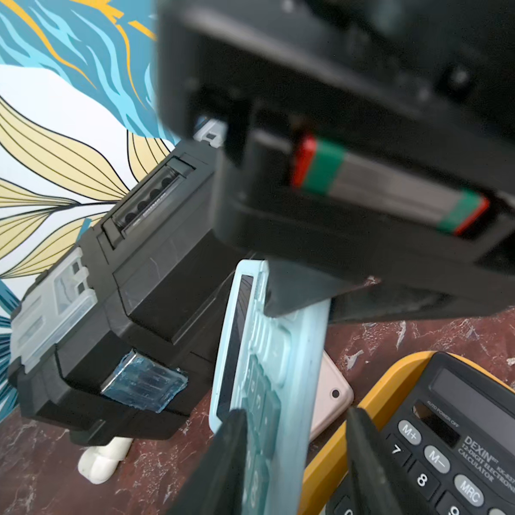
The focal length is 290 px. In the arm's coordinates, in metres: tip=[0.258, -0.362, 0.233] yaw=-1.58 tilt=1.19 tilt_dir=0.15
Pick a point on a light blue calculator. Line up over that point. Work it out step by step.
Light blue calculator: at (285, 383)
Spot straight below the gripper: (295, 419)
Gap right in the picture: about -0.001 m
Gap up in the picture: about 0.008 m
Picture right, in the arm's axes = (cos(yaw), sin(yaw)) = (cos(-1.58), sin(-1.58)) = (-0.009, -1.000)
Picture up, in the arm's axes = (-sin(yaw), cos(yaw)) = (1.000, -0.009)
Move = gap right * picture right + gap up * picture up = -0.001 * (-0.009, -1.000) + 0.008 * (1.000, -0.009) = (0.008, 0.001) m
New position = tip + move = (0.258, -0.362) + (0.008, 0.001) = (0.266, -0.361) m
Distance to move = sqrt(0.008^2 + 0.001^2) = 0.008 m
Lined up to begin with (within 0.02 m)? 0.008 < 0.02, so yes
